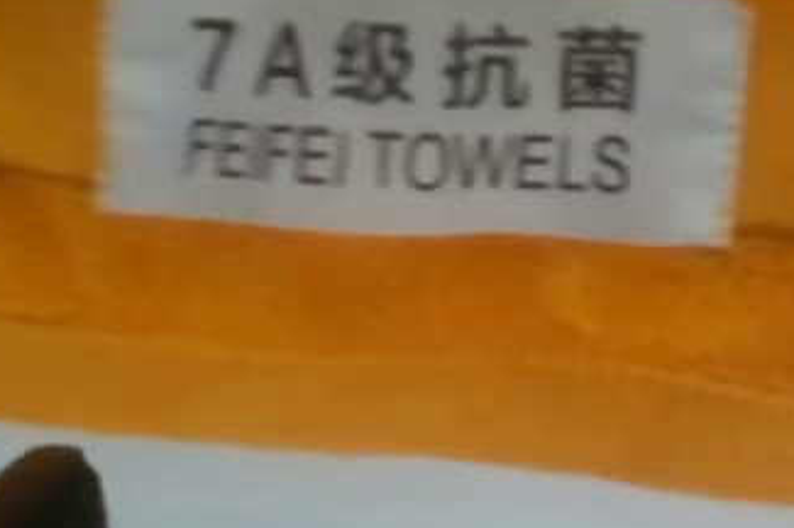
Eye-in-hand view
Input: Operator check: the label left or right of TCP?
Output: Left.
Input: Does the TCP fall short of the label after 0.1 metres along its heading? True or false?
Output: False.
